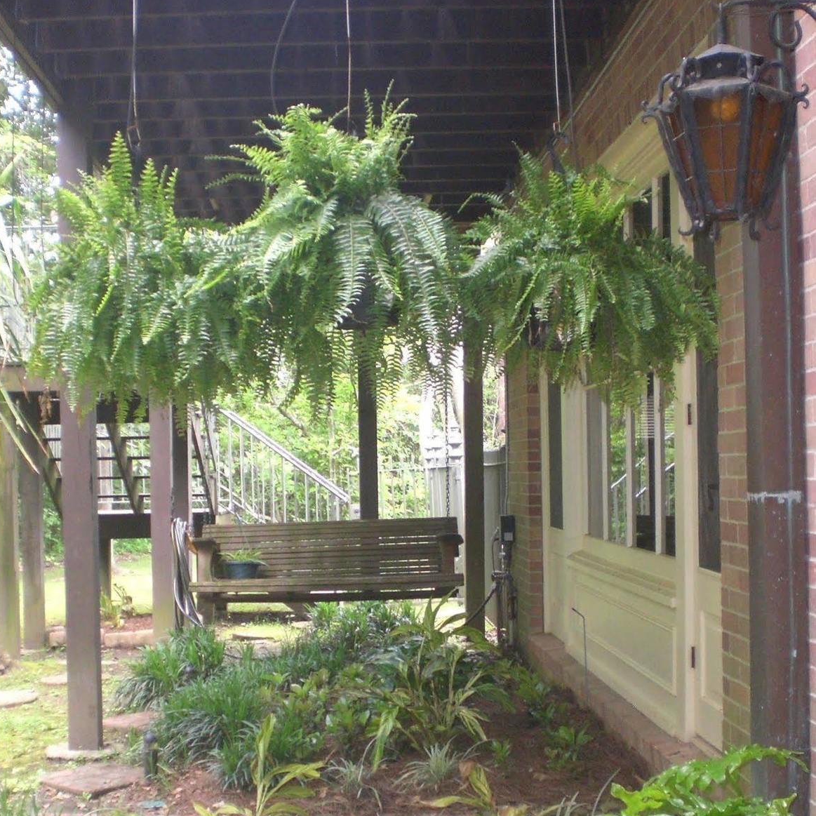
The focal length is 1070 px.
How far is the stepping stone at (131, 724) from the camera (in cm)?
546.5
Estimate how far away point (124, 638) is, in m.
8.352
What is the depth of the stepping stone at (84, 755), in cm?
494.1
